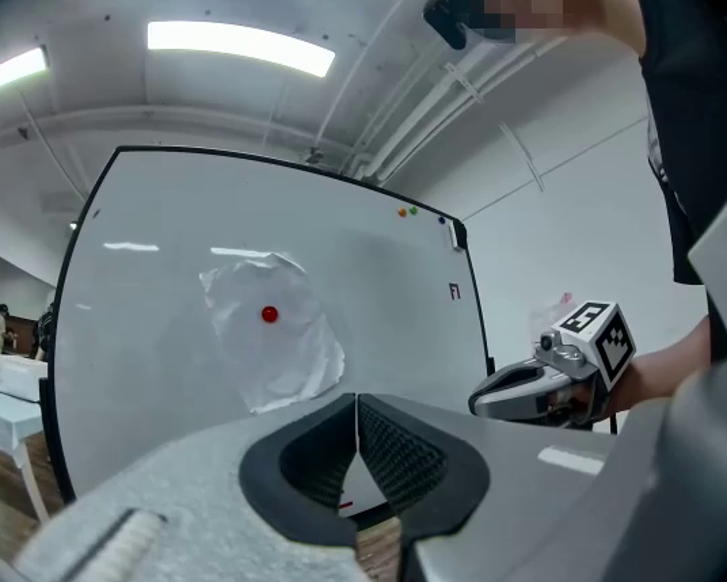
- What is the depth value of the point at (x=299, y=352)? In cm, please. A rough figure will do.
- 38 centimetres
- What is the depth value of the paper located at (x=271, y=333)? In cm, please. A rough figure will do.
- 37 centimetres
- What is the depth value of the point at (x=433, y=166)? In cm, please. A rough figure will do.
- 179 centimetres
